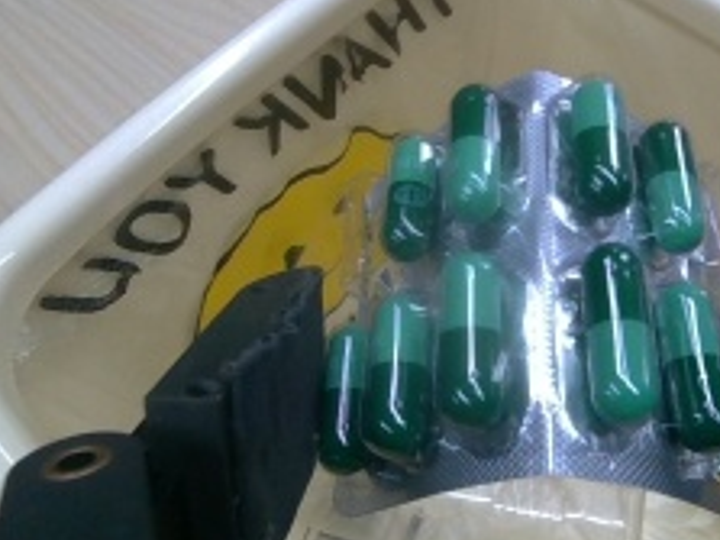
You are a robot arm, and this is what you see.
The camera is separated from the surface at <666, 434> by 8.2cm.
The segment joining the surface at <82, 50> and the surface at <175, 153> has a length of 25.4cm.
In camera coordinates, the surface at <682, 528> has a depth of 21.8cm.
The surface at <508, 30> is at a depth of 18.5cm.
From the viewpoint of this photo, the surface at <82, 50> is 36.2cm away.
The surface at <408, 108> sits 18.8cm from the camera.
